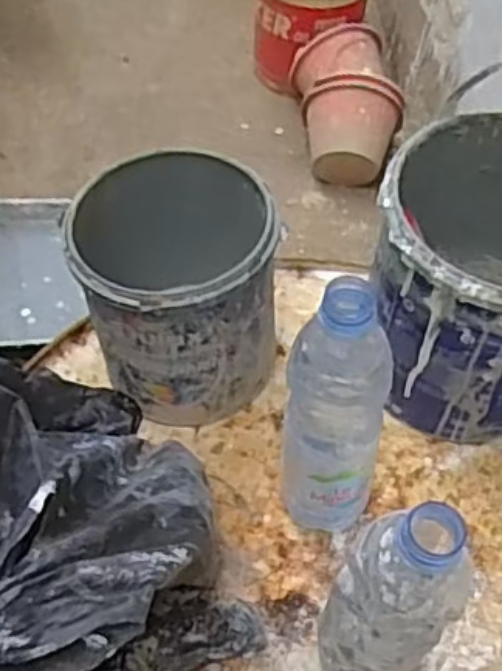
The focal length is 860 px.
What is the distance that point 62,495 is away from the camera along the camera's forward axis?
0.483 metres

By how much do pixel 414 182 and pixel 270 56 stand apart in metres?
1.829

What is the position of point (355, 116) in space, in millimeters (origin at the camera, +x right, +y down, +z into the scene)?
(262, -546, 2221)

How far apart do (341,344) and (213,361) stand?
17.8 cm

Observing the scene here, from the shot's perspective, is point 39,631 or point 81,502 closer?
point 39,631

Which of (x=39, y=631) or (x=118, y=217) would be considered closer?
(x=39, y=631)

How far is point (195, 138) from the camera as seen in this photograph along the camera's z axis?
8.108ft

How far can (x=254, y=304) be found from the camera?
0.645m

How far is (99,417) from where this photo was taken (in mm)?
725

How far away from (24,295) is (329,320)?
0.944 meters

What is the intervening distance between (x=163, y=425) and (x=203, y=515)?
0.679 ft

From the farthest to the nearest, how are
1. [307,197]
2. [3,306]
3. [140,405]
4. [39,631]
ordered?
[307,197] > [3,306] > [140,405] > [39,631]

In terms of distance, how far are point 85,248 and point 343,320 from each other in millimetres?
222

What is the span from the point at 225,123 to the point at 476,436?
193.6 centimetres

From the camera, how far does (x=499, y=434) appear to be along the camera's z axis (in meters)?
0.728

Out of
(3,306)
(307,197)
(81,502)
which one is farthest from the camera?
(307,197)

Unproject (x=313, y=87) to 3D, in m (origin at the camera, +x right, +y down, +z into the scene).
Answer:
(0.157, -0.622, 2.233)

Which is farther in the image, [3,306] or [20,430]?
[3,306]

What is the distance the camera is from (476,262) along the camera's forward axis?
0.802 m

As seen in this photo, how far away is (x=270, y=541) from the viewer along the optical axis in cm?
65.3

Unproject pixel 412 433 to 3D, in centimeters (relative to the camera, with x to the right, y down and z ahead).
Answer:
(13.5, 8.2, 71.9)

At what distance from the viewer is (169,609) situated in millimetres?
616

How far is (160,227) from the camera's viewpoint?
647mm
